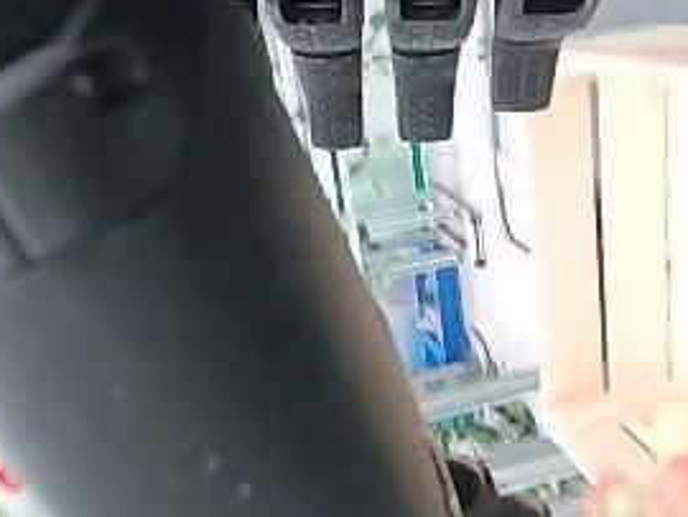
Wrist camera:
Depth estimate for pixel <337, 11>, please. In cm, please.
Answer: 11.6
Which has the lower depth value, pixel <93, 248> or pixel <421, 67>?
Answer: pixel <93, 248>
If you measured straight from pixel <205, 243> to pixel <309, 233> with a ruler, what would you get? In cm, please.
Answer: 1.3
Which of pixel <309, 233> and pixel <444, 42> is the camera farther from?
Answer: pixel <444, 42>
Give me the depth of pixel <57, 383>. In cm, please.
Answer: 6.7
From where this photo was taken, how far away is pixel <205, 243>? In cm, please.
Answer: 6.8
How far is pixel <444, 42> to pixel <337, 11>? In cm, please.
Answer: 3.3
